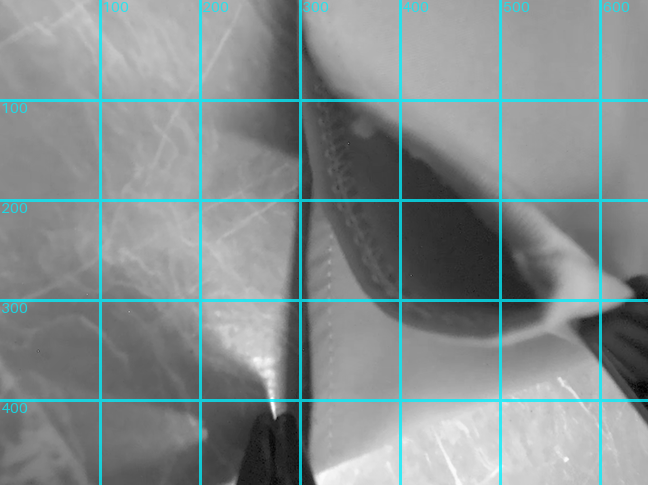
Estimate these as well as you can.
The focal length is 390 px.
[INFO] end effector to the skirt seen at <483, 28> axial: 5.0 cm
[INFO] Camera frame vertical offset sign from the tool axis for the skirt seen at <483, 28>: up
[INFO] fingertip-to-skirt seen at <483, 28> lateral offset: right by 5.7 cm
